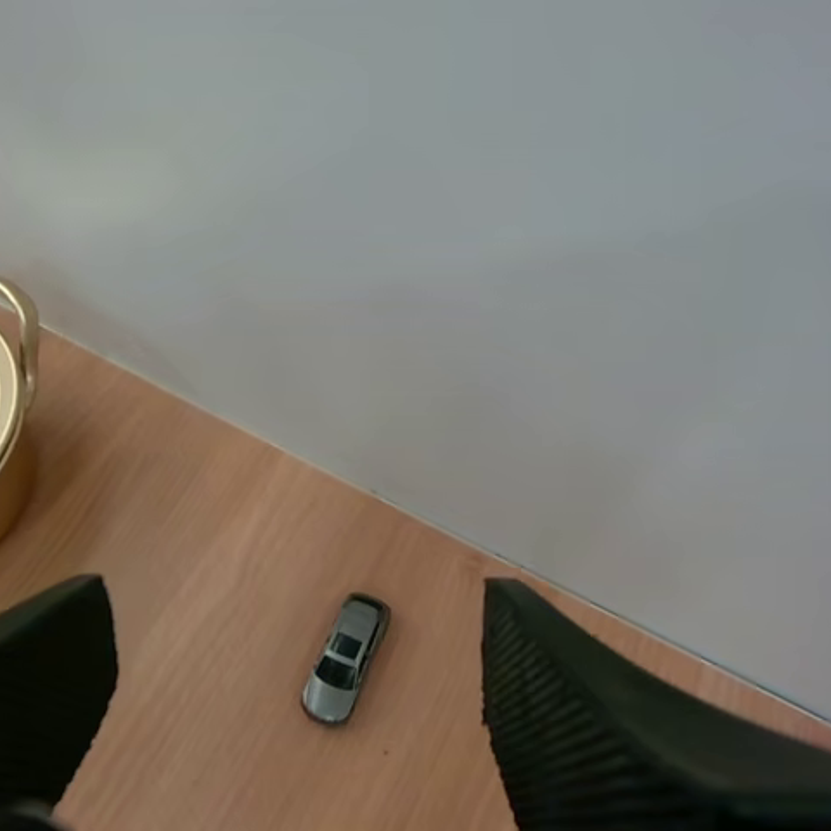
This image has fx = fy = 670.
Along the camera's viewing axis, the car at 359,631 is 342 millimeters out.
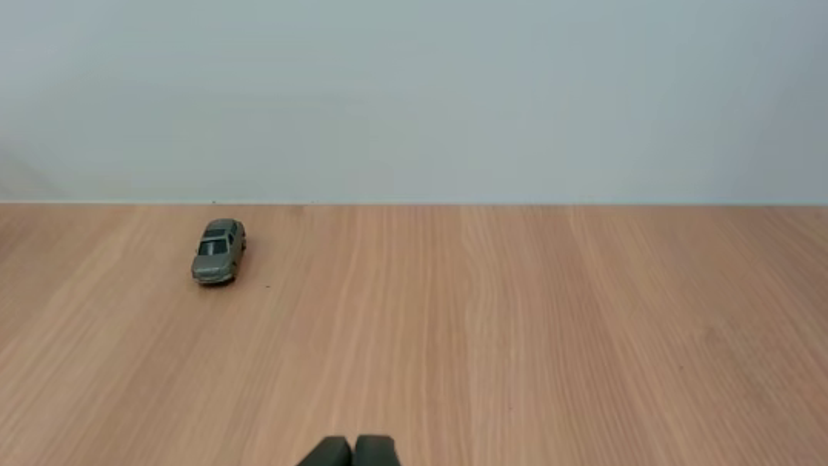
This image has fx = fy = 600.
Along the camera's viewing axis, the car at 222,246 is 397 millimeters out.
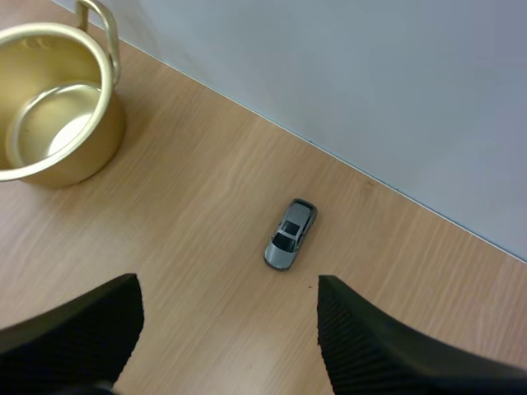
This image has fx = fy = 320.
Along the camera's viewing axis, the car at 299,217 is 280 millimeters out.
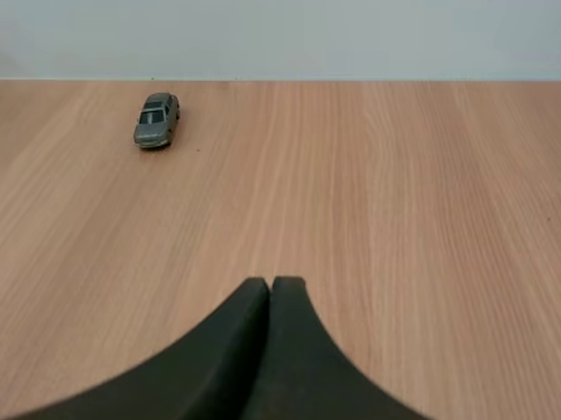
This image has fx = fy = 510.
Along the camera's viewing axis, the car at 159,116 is 397 millimeters out.
